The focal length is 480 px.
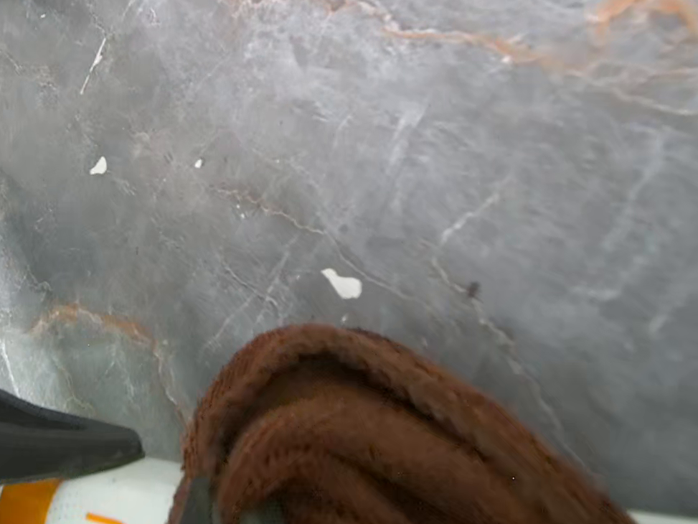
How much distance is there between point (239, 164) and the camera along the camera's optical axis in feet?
0.486

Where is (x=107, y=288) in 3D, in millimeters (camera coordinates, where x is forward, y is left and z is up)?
(172, 93, -10)

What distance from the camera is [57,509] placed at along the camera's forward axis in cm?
10.6

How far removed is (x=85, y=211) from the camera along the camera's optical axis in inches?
7.12

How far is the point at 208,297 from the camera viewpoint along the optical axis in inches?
5.92

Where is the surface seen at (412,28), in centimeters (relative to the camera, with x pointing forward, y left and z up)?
(12.7, -1.5, 5.6)

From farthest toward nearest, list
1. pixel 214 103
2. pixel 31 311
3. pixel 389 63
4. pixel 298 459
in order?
pixel 31 311
pixel 214 103
pixel 389 63
pixel 298 459

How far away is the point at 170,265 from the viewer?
15.8cm

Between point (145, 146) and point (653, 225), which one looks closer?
point (653, 225)

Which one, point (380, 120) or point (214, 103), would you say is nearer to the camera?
point (380, 120)

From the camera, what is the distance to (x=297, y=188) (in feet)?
0.456

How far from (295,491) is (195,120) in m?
0.118

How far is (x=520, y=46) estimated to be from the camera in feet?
0.385

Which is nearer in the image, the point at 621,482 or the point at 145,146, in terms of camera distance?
the point at 621,482

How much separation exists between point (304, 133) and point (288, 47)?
27 millimetres

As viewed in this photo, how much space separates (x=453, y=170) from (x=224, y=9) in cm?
9.5

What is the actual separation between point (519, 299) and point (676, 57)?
2.03 inches

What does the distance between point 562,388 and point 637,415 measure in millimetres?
12

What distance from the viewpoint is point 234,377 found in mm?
88

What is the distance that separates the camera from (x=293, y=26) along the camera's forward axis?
142mm

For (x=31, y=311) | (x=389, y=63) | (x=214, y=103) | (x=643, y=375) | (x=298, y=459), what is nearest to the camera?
(x=298, y=459)

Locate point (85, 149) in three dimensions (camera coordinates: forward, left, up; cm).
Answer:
(18.4, 11.2, 4.5)
